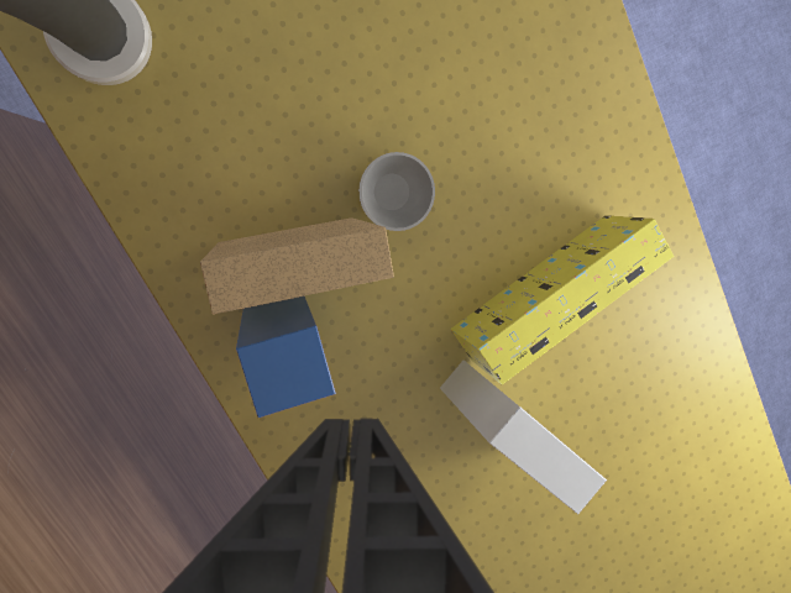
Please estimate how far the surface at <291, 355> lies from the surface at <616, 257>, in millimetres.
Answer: 352
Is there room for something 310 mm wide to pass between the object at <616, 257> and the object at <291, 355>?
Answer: no
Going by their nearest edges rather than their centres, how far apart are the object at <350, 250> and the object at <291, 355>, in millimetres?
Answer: 27
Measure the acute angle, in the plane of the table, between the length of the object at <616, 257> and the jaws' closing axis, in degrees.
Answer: 34
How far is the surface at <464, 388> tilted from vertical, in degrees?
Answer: 0
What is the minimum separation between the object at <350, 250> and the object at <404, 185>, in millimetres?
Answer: 11
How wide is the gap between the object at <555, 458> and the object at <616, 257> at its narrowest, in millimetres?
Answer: 5
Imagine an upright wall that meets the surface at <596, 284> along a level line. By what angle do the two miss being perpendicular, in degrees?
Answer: 0
